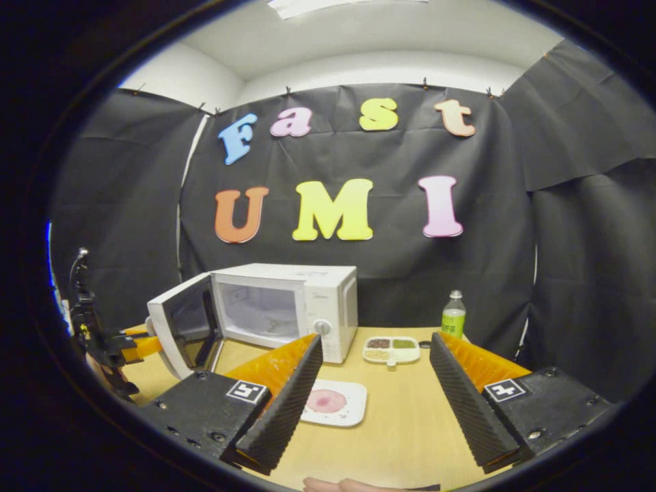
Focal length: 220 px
camera distance: the white microwave seen at x=332, y=301 less than the spot at x=432, y=176? Write 1 for yes and 0 for no.
=> 1
For the small divided dish seen at x=392, y=348 and the white square plate seen at x=346, y=410, whose distance to the camera is larger?
=> That's the small divided dish.
i need the depth for the spot at x=425, y=169
Answer in inches.
=> 29.7 inches, roughly.
Which is further into the scene, the green bottle seen at x=453, y=314 or the spot at x=417, y=309?
=> The more distant is the spot at x=417, y=309.
Distance from the white microwave seen at x=332, y=301 to the green bottle seen at x=453, y=314? Answer in inches.
=> 12.0 inches or so.
How far do you reckon the white square plate seen at x=346, y=410 is from the small divided dish seen at x=392, y=348? Answer in inches.
=> It comes to 12.0 inches.
How far does the spot at x=425, y=169 sit from the spot at x=284, y=280? Answer in inches.
=> Roughly 27.3 inches in a straight line.
